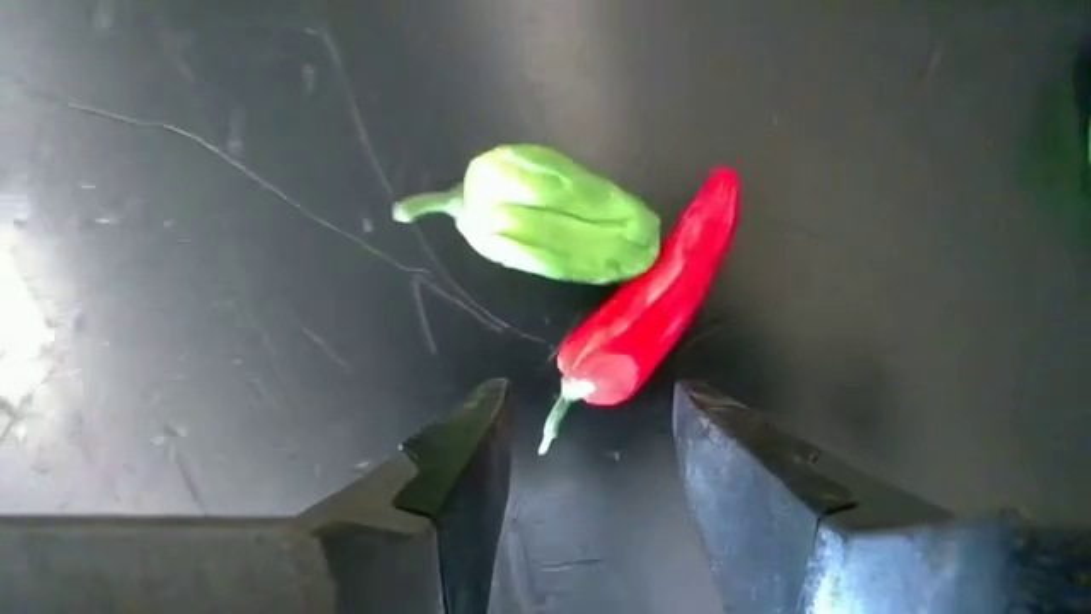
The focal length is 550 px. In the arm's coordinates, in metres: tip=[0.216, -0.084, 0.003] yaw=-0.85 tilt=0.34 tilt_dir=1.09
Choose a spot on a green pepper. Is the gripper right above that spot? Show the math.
Green pepper: pixel (553, 212)
Spot straight below the gripper: (600, 407)
Gap right in the image ~ -0.009 m
Gap up in the image ~ 0.037 m
Image right, in the arm's axes = (cos(yaw), sin(yaw)) = (cos(-0.85), sin(-0.85)) = (0.660, -0.751)
Image up, in the arm's axes = (-sin(yaw), cos(yaw)) = (0.751, 0.660)
Move = gap right * image right + gap up * image up = -0.009 * (0.660, -0.751) + 0.037 * (0.751, 0.660) = (0.022, 0.031) m
Target = tip + move = (0.216, -0.084) + (0.022, 0.031) = (0.238, -0.053) m
Length of the move = sqrt(0.022**2 + 0.031**2) = 0.038 m
Lined up (within 0.02 m)? 0.038 >= 0.02, so no
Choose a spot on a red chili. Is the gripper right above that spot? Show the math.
Red chili: pixel (657, 306)
Spot straight below the gripper: (600, 407)
Gap right in the image ~ 0.011 m
Gap up in the image ~ 0.020 m
Image right, in the arm's axes = (cos(yaw), sin(yaw)) = (cos(-0.85), sin(-0.85)) = (0.660, -0.751)
Image up, in the arm's axes = (-sin(yaw), cos(yaw)) = (0.751, 0.660)
Move = gap right * image right + gap up * image up = 0.011 * (0.660, -0.751) + 0.020 * (0.751, 0.660) = (0.022, 0.005) m
Target = tip + move = (0.216, -0.084) + (0.022, 0.005) = (0.238, -0.079) m
Length of the move = sqrt(0.022**2 + 0.005**2) = 0.023 m
Lined up (within 0.02 m)? 0.023 >= 0.02, so no
